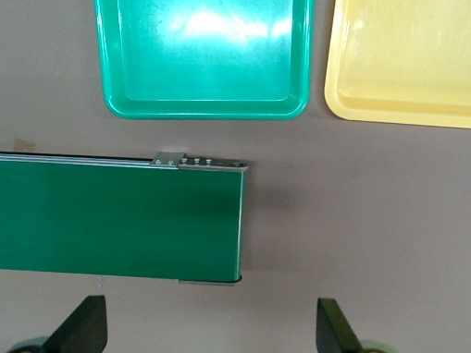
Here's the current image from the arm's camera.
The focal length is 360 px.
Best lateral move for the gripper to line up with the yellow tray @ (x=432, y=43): right.
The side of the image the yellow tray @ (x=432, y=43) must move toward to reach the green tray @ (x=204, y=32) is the left.
